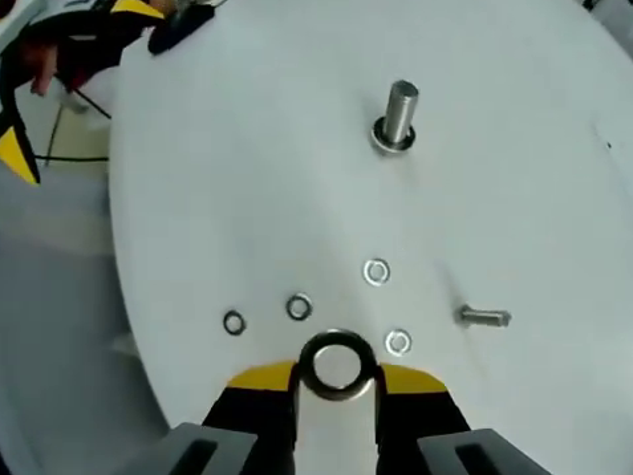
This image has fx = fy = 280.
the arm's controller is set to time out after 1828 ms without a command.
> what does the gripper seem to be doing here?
picking up or placing a ring
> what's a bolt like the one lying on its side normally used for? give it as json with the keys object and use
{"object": "bolt", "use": "fastening parts together"}
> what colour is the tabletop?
white
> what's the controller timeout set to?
1828 ms
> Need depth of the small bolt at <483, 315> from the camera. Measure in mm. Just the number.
149
